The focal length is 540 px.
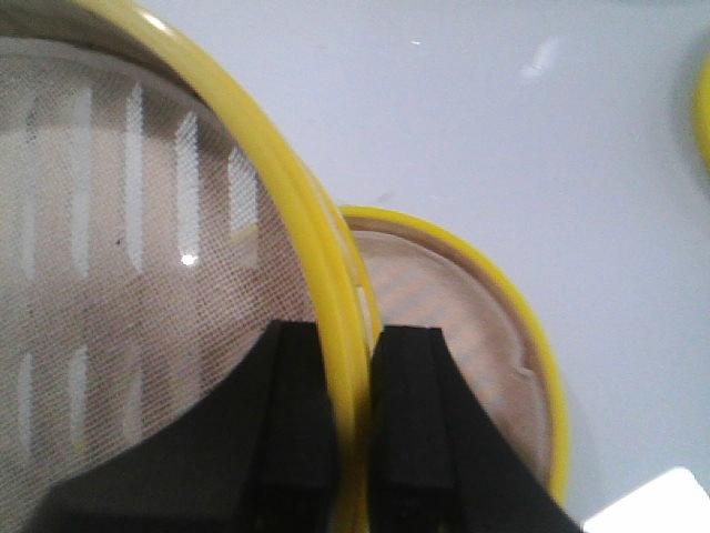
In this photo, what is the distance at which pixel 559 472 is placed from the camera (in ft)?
0.928

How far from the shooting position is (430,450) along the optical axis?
0.254 ft

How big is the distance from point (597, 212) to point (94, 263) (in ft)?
0.973

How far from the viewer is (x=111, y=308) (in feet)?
0.484

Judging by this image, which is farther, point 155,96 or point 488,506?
point 155,96

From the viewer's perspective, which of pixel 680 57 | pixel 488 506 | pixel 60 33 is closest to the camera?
pixel 488 506

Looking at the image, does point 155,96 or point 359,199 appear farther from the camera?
point 359,199

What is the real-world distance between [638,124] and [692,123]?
35 millimetres

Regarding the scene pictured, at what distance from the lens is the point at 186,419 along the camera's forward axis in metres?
0.079

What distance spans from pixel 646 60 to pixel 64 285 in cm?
39.1

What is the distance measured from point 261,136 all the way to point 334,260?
2.6 cm

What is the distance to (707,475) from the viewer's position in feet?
0.939

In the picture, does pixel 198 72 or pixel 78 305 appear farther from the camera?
pixel 78 305

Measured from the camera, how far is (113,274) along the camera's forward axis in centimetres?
14.8

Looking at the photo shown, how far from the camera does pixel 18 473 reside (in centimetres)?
14.7

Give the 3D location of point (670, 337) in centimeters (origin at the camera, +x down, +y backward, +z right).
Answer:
(5.4, -31.3, 18.0)

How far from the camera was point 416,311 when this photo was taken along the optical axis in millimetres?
316

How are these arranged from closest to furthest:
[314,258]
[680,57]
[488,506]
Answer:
[488,506] → [314,258] → [680,57]

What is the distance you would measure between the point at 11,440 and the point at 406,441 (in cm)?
12.4

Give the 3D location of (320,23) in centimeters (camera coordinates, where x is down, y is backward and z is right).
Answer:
(-16.5, -41.4, -2.7)

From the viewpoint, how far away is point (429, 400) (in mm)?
89

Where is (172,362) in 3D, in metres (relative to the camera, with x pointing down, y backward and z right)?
(0.032, -0.143, -0.048)
